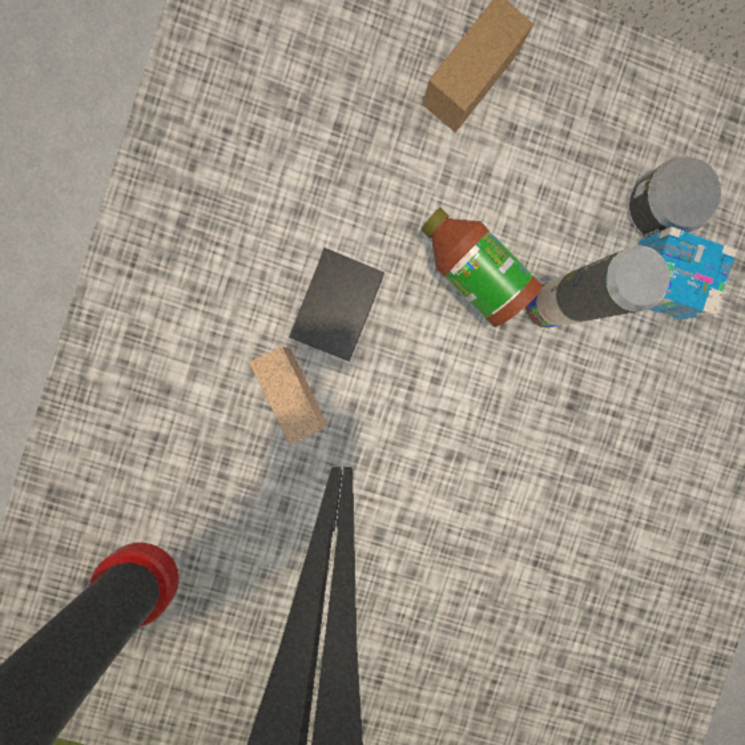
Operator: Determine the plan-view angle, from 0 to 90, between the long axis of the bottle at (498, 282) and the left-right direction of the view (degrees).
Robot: 44
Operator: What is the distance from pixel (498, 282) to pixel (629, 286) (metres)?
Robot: 0.106
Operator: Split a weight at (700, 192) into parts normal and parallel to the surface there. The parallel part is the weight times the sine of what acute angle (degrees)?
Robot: 0
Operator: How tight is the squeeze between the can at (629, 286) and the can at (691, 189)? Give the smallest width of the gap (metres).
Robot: 0.119
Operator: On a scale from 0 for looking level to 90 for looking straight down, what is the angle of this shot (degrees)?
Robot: 87
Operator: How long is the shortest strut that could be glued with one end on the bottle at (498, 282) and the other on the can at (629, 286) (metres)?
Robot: 0.008
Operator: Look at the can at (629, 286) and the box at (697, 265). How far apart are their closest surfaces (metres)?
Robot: 0.069
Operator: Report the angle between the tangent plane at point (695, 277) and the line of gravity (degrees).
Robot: 90
